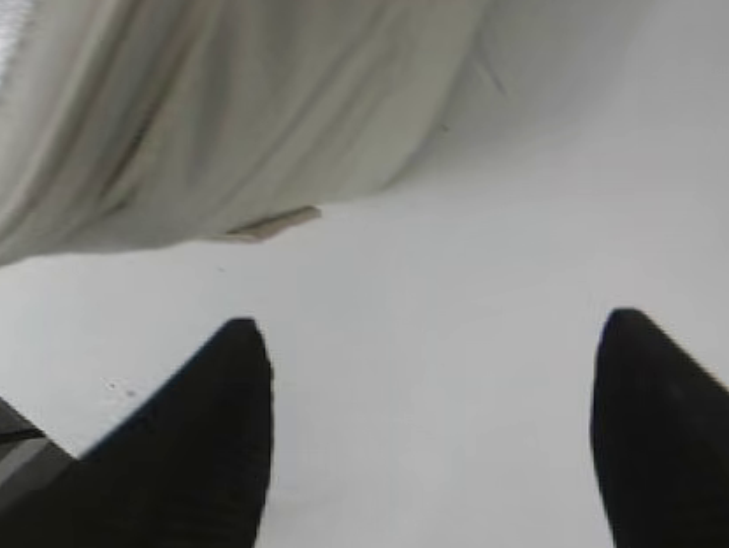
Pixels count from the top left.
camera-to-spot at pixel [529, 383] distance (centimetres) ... 25.0
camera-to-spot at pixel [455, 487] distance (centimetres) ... 26.4
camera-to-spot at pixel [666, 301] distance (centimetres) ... 23.0
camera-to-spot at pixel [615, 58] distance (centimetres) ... 22.5
